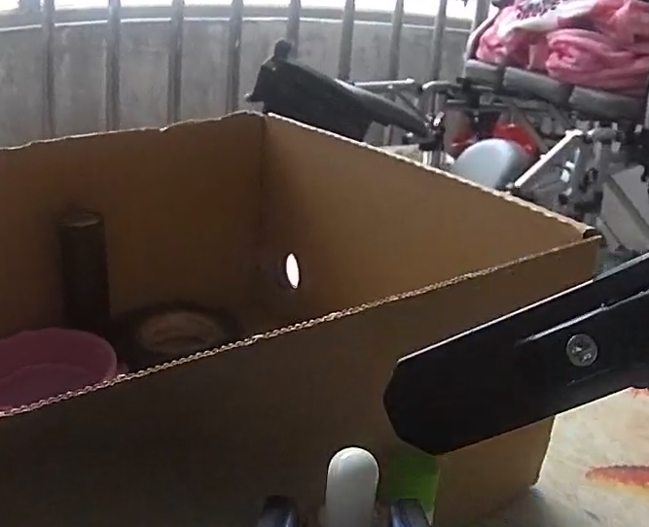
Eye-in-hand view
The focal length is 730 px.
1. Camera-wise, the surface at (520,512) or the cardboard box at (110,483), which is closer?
the cardboard box at (110,483)
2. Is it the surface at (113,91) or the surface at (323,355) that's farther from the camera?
the surface at (113,91)
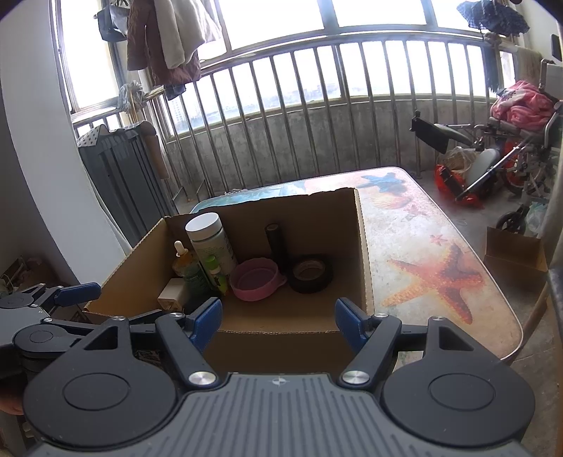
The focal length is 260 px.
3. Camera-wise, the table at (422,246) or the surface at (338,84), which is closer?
the table at (422,246)
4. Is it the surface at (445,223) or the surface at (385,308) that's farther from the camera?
the surface at (445,223)
